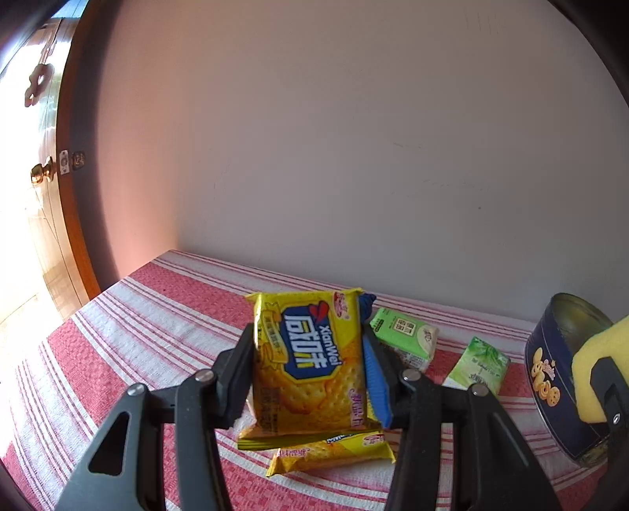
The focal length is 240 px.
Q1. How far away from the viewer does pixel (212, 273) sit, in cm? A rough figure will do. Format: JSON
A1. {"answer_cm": 33}

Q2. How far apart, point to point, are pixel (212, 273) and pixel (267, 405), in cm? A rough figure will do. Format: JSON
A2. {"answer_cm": 28}

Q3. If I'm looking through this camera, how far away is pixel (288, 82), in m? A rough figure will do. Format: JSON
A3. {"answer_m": 0.24}

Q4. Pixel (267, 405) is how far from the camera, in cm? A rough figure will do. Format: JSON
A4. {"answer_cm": 9}

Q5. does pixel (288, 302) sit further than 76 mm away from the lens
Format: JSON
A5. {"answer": true}

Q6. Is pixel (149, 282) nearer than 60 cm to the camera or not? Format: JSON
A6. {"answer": true}

